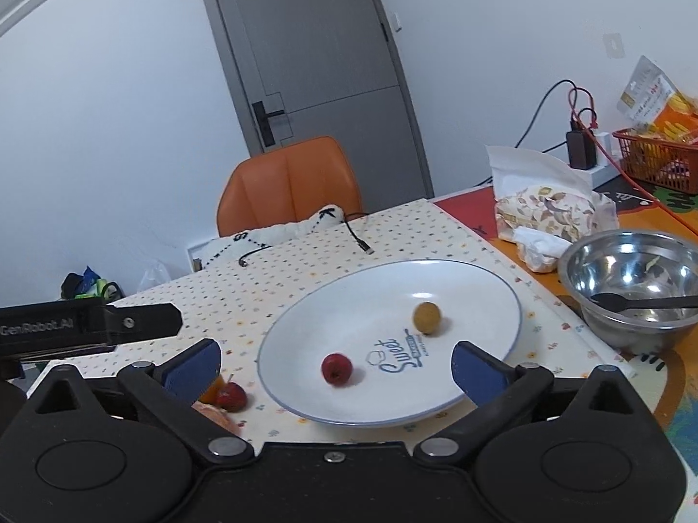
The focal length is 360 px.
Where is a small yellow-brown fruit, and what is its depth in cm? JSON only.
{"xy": [427, 318], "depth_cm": 28.6}
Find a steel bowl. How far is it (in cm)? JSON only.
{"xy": [636, 285], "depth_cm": 23.0}
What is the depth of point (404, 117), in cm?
182.1
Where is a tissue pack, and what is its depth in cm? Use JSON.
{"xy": [547, 212], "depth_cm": 34.8}
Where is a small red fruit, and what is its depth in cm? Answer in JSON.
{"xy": [336, 368], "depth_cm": 26.6}
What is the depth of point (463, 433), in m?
0.060
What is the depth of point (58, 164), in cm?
159.2
